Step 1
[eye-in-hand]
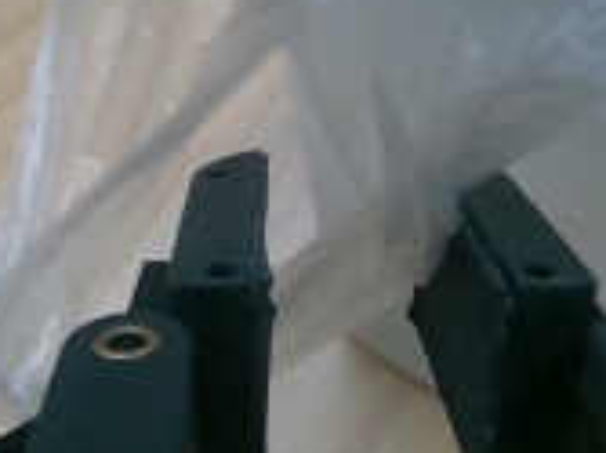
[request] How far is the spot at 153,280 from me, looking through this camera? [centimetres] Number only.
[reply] 9.1
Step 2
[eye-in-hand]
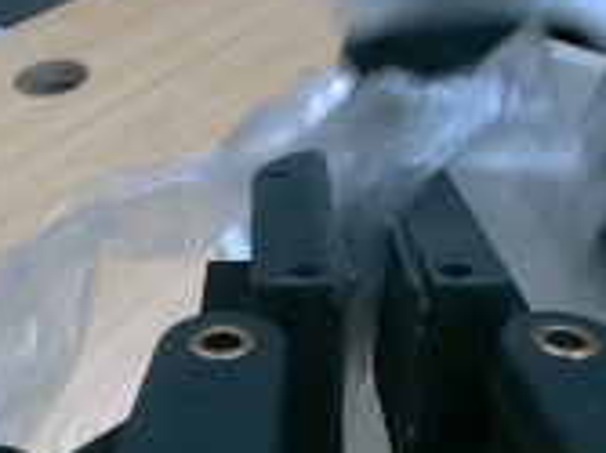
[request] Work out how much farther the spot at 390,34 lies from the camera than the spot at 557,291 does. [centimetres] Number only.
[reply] 2.2
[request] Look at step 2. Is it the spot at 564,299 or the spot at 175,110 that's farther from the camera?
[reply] spot at 175,110
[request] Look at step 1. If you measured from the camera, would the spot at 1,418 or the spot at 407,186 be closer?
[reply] spot at 407,186
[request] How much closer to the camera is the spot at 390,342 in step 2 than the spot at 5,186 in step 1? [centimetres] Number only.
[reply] 16.6
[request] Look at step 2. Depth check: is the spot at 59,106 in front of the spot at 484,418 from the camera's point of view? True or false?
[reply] False
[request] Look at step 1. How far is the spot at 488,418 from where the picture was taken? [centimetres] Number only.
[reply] 8.5
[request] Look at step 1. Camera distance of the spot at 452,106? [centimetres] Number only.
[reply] 9.7
